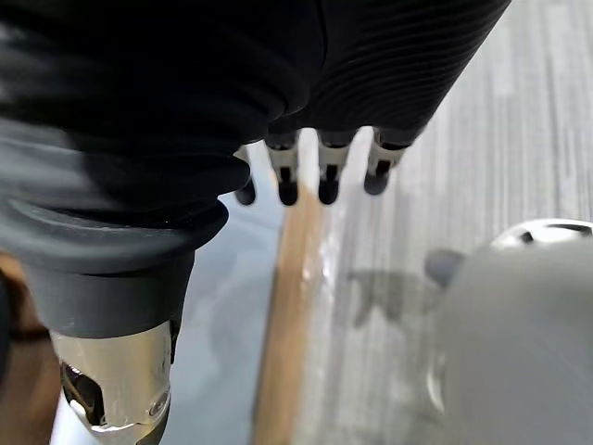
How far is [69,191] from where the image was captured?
0.04 m

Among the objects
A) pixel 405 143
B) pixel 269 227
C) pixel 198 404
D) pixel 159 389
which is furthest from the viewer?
pixel 269 227

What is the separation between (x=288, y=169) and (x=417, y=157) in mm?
520

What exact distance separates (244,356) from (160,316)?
39.2 centimetres

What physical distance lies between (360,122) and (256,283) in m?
0.36

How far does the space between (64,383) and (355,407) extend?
57.8 cm

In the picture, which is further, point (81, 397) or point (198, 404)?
point (198, 404)

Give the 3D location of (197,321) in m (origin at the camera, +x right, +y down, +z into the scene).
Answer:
(-0.096, 0.093, 0.297)

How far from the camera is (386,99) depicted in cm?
7.5

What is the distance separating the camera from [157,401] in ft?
0.26

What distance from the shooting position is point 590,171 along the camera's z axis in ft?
1.53

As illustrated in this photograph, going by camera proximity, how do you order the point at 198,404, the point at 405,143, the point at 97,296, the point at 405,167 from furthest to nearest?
the point at 405,167
the point at 198,404
the point at 405,143
the point at 97,296

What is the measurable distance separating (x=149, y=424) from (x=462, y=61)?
125 millimetres

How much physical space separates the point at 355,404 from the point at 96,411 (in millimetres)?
567

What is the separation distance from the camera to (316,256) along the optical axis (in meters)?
0.61

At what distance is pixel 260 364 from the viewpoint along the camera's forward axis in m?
0.49

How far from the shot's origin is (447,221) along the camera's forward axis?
20.97 inches

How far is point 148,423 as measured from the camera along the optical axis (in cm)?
7.7

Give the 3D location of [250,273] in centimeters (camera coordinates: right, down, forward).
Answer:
(-5.4, 5.9, 40.4)

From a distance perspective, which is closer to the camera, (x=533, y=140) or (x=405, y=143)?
(x=405, y=143)

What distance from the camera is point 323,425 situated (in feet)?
1.78

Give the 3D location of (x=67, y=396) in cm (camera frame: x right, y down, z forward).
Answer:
(-5.3, 3.9, 6.7)

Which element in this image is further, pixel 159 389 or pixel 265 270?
pixel 265 270
